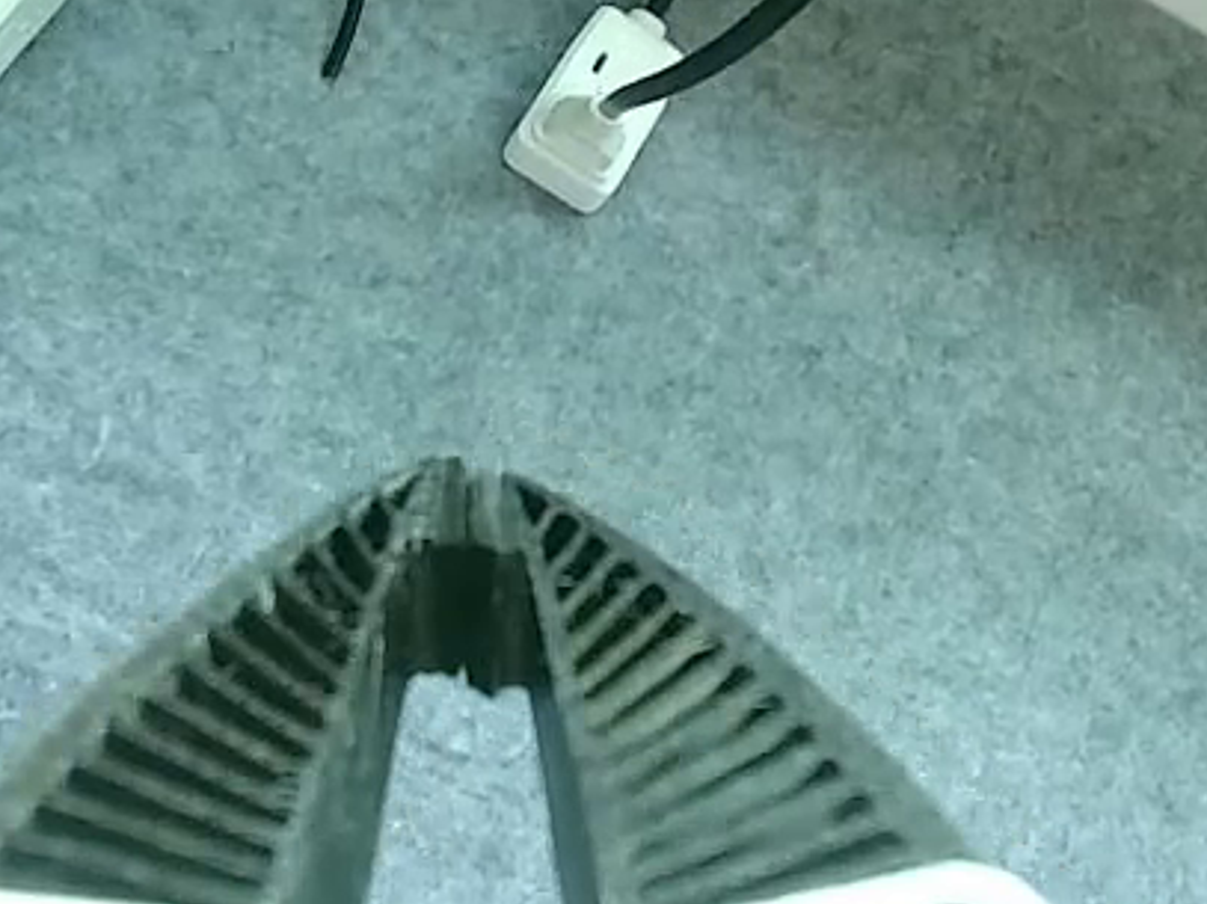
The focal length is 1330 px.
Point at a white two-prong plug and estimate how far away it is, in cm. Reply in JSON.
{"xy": [573, 143], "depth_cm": 34.3}
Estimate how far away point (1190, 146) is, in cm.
42.7
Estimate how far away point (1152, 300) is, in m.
0.406
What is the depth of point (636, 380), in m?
0.356
